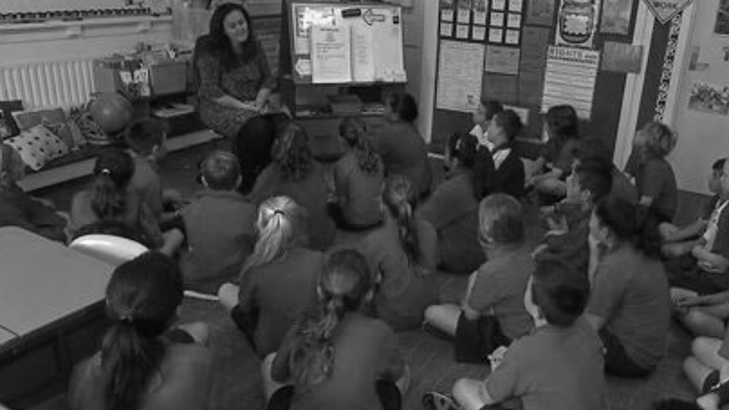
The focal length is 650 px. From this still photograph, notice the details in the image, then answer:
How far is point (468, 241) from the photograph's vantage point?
3345 mm

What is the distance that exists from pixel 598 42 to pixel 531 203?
1409 millimetres

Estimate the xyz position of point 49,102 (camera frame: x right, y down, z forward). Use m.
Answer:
(-2.00, -0.66, 4.48)

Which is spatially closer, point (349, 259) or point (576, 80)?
point (349, 259)

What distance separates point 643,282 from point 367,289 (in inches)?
42.7

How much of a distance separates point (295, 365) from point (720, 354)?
1.42 metres

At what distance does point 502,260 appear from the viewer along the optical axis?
2416 mm

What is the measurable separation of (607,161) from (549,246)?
1.71ft

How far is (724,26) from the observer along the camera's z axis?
4408mm

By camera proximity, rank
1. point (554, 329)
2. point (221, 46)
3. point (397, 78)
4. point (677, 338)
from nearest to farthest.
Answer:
1. point (554, 329)
2. point (677, 338)
3. point (221, 46)
4. point (397, 78)

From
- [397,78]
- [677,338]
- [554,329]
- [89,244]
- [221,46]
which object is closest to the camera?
[554,329]

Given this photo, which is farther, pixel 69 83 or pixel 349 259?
pixel 69 83

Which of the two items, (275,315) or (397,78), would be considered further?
(397,78)

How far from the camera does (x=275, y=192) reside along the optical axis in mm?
3339

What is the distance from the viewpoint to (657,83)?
15.2 ft

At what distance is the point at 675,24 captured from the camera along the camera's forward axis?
445 cm

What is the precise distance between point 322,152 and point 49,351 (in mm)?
3640

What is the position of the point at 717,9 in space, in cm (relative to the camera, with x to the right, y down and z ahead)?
(248, -138, 441)

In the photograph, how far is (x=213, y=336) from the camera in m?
2.88

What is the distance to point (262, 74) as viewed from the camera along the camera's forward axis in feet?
15.1

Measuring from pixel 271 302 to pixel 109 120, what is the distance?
6.42 feet

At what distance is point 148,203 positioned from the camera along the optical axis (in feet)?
10.3

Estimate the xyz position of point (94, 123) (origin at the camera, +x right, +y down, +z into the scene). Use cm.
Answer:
(-173, -52, 447)
